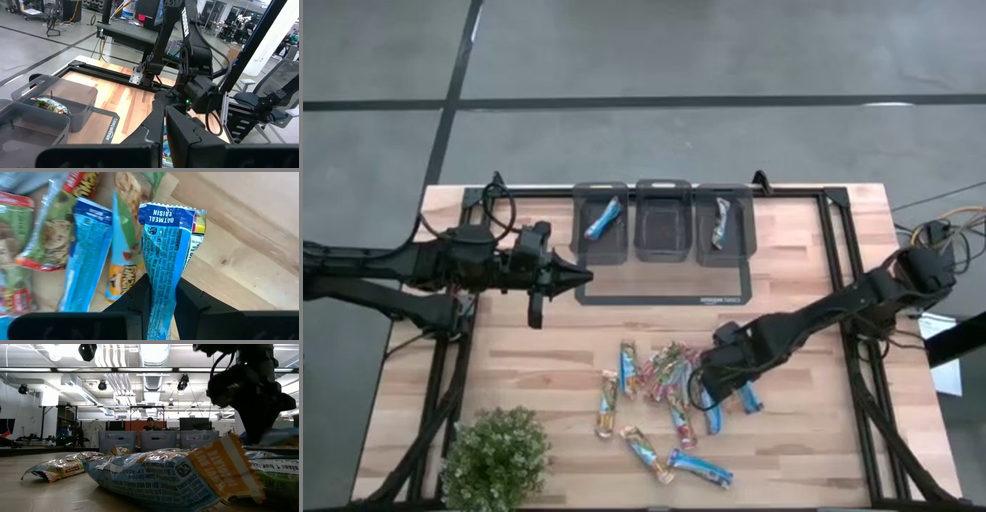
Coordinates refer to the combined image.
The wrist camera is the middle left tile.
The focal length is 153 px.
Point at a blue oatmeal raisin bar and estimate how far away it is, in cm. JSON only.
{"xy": [169, 252], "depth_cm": 8.1}
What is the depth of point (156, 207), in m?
0.081
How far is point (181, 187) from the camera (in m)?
0.118
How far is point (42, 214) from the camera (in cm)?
12.0
